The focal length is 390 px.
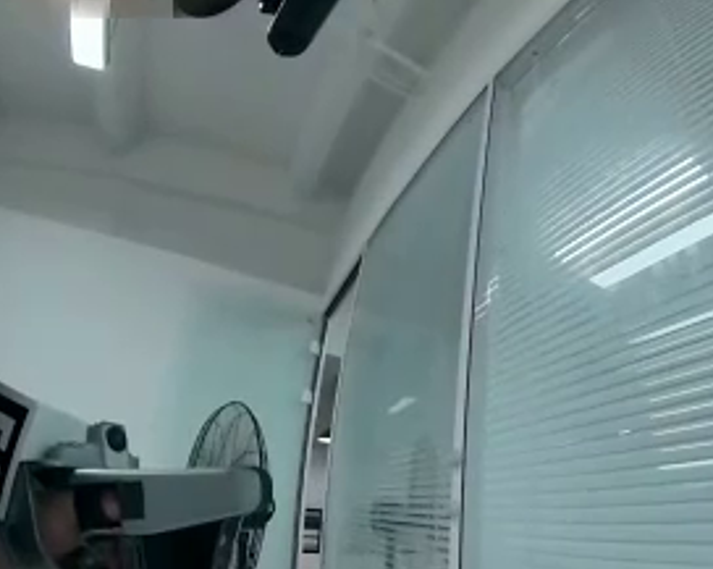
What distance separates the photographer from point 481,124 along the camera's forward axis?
1185 mm

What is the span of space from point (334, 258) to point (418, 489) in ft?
7.422

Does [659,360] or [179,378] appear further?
[179,378]

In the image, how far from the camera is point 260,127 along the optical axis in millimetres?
3027

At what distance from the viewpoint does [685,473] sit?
27.9 cm

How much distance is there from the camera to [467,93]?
55.11 inches

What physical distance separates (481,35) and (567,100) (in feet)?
3.396

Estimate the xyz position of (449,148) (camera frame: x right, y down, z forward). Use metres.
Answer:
(0.292, -0.477, 1.385)

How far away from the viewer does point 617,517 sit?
1.112ft

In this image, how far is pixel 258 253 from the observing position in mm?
2997

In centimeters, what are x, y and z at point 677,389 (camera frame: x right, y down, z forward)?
(34.8, 10.2, 32.9)

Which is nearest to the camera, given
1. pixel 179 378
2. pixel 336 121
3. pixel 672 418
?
pixel 672 418

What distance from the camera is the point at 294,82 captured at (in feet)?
8.798

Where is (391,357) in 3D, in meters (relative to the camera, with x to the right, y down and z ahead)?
(0.101, 0.219, 1.218)

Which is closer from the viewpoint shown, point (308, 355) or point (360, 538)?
point (360, 538)

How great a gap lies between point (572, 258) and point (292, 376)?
2.217m

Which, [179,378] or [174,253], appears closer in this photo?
[179,378]

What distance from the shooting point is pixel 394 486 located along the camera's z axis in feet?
3.093

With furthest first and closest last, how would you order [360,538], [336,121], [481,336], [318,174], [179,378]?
[318,174], [336,121], [179,378], [360,538], [481,336]

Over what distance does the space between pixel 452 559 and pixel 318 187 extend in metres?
3.015

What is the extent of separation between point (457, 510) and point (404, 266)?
888mm

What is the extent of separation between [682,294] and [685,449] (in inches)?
7.59

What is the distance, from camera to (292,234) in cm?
313.3
